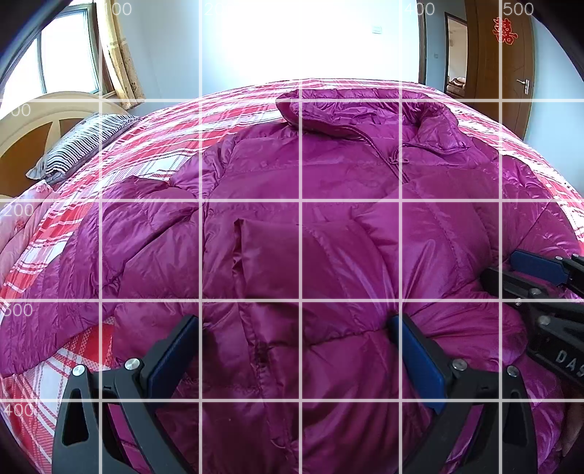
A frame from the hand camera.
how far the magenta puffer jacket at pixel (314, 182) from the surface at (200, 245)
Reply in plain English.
Roughly 9.4 centimetres in a straight line.
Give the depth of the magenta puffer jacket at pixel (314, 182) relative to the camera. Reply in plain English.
Estimated at 16.5 centimetres.
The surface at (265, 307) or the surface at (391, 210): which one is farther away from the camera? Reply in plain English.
the surface at (391, 210)
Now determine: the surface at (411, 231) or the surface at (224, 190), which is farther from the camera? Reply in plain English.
The surface at (224, 190) is the farther one.
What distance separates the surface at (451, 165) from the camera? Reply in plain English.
Depth: 18.3 centimetres.
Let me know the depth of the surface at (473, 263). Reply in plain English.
Depth: 10.5 centimetres.
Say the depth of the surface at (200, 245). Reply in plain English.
Close to 13.1 centimetres.
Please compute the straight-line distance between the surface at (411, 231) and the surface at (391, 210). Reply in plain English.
approx 2.0 centimetres
